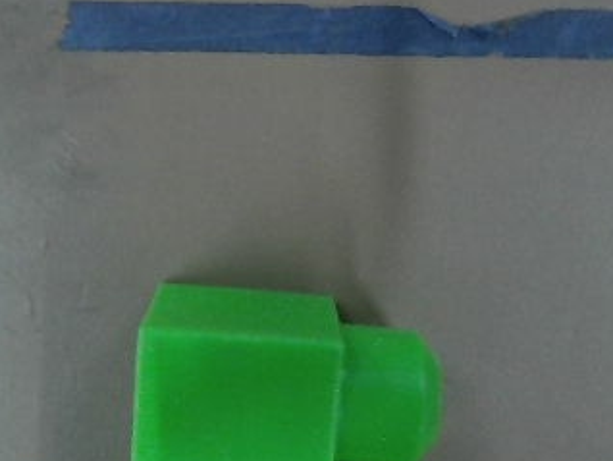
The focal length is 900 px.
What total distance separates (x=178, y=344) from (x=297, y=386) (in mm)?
23

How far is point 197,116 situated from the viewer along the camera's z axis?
7.30 inches

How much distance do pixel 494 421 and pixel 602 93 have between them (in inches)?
2.93

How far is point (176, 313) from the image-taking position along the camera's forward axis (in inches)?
6.79

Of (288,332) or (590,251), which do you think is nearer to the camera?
(288,332)

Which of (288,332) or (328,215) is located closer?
(288,332)

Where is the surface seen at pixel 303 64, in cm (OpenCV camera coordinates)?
(-0.1, -3.4, 18.4)

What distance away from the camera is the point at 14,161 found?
18.6 centimetres

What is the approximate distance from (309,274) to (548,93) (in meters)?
0.063

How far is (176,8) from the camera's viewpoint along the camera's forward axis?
181 millimetres

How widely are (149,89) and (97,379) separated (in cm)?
6.4

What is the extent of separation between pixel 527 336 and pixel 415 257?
0.030 m

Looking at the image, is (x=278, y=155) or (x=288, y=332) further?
(x=278, y=155)

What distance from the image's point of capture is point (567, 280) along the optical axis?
0.195 m

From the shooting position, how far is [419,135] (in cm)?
18.8

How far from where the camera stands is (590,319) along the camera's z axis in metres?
0.197

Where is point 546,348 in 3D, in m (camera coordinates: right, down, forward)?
(0.052, 0.025, 0.198)

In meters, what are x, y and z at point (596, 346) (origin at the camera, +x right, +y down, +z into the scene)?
(0.063, 0.025, 0.199)

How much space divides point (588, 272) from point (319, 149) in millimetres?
64

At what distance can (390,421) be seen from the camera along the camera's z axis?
172 millimetres

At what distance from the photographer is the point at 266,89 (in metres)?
0.185
